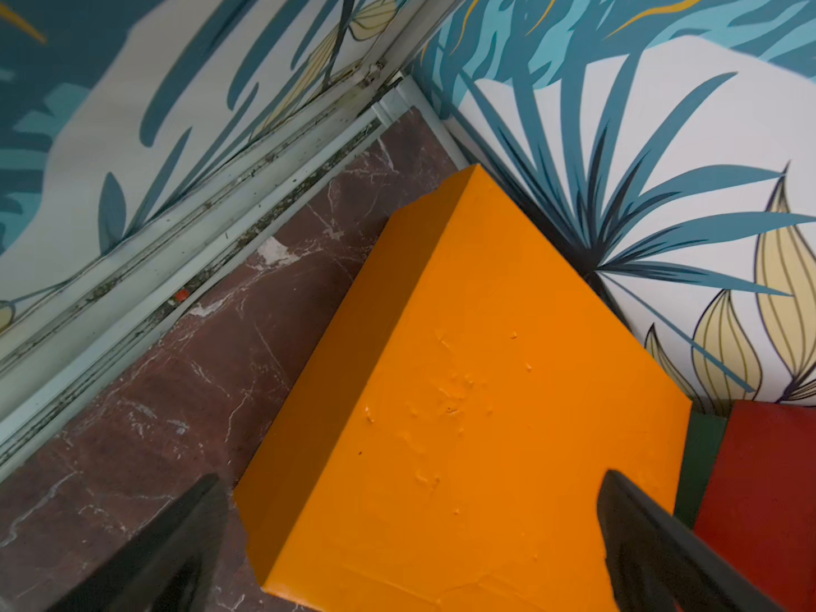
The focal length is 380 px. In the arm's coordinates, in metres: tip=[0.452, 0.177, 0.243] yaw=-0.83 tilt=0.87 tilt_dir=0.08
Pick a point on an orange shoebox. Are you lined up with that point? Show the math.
Orange shoebox: at (476, 391)
Going straight down, the gripper lands at: (230, 395)
Offset right in the picture ≈ 0.124 m
Offset up in the picture ≈ 0.006 m
Picture right, in the arm's axes = (cos(yaw), sin(yaw)) = (cos(-0.83), sin(-0.83)) = (0.675, -0.738)
Picture up, in the arm's axes = (-sin(yaw), cos(yaw)) = (0.738, 0.675)
Move = offset right × picture right + offset up × picture up = 0.124 × (0.675, -0.738) + 0.006 × (0.738, 0.675) = (0.088, -0.087) m
New position = tip + move = (0.452, 0.177) + (0.088, -0.087) = (0.540, 0.090) m
Length of the move = √(0.088² + (-0.087)²) = 0.124 m
Lined up (within 0.02 m)? 0.124 ≥ 0.02, so no
